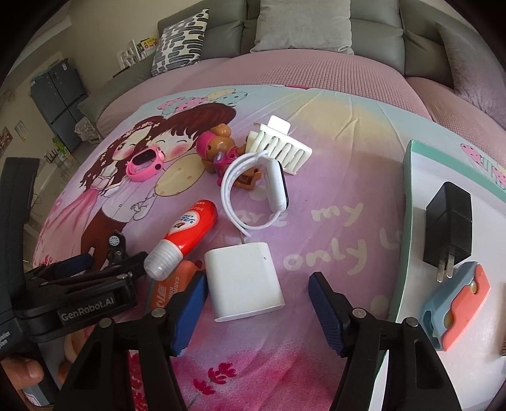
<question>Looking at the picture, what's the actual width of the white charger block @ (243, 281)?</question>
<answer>It's about 39 millimeters across.</answer>
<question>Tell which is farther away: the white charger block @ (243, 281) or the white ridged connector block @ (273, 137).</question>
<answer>The white ridged connector block.</answer>
